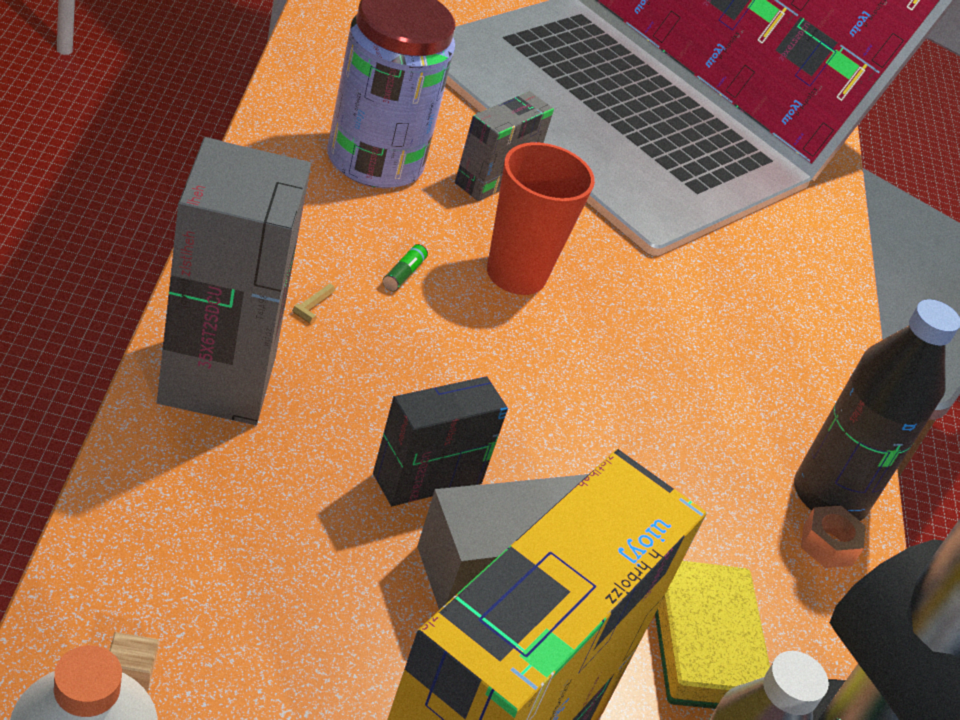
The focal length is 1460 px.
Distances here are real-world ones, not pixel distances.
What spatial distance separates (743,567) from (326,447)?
29.9 cm

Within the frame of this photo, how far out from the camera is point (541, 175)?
1.15 meters

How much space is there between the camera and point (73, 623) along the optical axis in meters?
0.86

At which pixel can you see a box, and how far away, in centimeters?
(230, 279), 91.2 centimeters

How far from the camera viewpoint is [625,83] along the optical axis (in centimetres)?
140.1

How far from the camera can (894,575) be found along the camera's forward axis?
0.79m

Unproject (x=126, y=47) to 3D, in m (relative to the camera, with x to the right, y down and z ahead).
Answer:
(-0.664, -0.587, 2.749)

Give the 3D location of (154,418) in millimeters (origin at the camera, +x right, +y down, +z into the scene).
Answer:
(-219, 39, 985)

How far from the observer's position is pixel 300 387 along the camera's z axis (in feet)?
3.40

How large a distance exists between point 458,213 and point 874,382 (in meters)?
0.39

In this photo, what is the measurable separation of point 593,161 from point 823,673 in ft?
2.12

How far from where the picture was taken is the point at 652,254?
1235 mm

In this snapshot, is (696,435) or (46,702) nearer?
(46,702)

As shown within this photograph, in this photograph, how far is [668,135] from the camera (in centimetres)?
135.5

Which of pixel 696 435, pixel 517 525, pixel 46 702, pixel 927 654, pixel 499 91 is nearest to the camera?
pixel 46 702

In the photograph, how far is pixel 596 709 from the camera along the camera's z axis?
861 millimetres

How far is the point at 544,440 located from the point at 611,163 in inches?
13.66
